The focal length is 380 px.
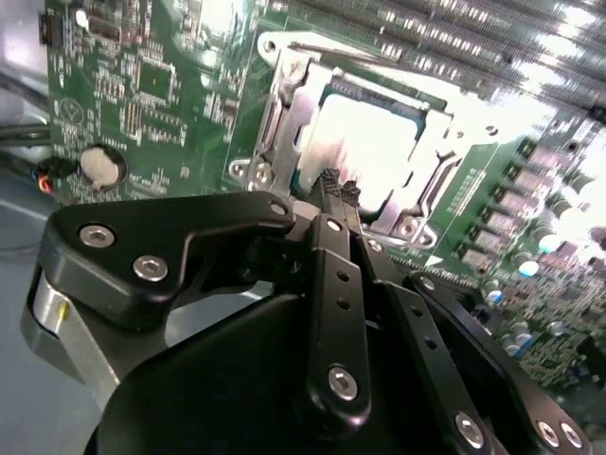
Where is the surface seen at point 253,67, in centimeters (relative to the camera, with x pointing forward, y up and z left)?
(15.3, 6.4, 2.0)

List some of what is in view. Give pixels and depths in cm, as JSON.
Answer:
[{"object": "cpu cover", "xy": [294, 108], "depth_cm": 15.1}]

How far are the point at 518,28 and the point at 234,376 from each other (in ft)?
0.47

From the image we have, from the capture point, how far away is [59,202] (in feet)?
0.67

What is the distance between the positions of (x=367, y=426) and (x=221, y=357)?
0.093 feet

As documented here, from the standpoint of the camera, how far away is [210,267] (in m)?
0.10

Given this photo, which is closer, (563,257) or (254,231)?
(254,231)

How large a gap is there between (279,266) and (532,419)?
0.07 metres

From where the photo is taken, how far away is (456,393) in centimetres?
7.1

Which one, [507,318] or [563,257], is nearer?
[563,257]

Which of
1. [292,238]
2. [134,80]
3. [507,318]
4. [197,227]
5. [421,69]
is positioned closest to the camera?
[197,227]

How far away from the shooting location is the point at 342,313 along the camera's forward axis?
0.08 meters

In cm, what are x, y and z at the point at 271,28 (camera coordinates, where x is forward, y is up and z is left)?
(14.5, 7.6, 1.2)

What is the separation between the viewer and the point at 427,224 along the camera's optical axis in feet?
0.57

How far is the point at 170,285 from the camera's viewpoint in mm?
70

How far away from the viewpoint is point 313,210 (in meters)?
0.13

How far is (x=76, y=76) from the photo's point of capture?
168 millimetres

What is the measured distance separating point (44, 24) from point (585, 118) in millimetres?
219
